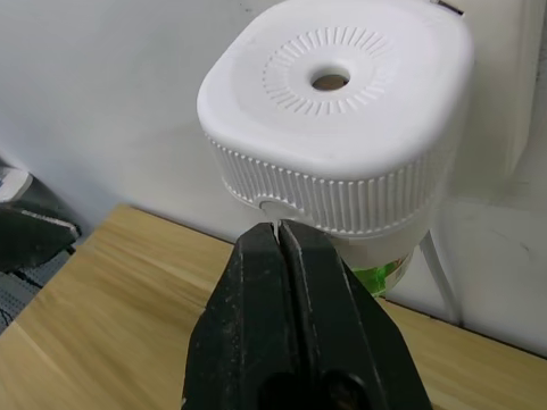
Operator: How far is it from pixel 445,143 over to pixel 301,195 (mm)? Reply in plain English.
Robot: Taking depth into account, pixel 445,143 and pixel 301,195 are 31 mm apart.
Operator: How far is pixel 522,44 from me, looking through this camera (mm)? Reply in plain English.
Robot: The camera sees pixel 522,44 at a depth of 132 mm.
Operator: depth from camera for pixel 288,43
(in mm) Reply in plain English.
Robot: The camera depth at pixel 288,43 is 110 mm.
